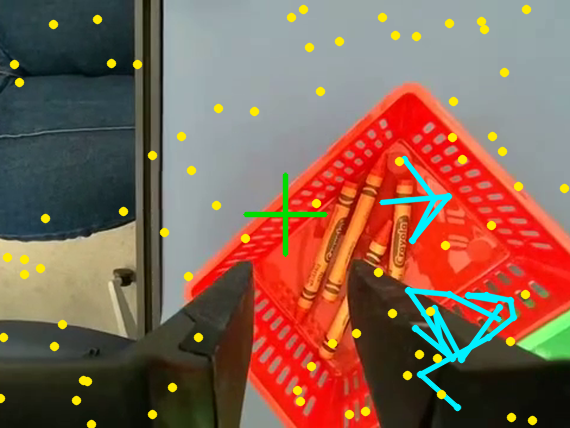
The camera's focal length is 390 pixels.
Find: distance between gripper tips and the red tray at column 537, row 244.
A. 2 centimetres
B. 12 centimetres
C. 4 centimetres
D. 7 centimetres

B.

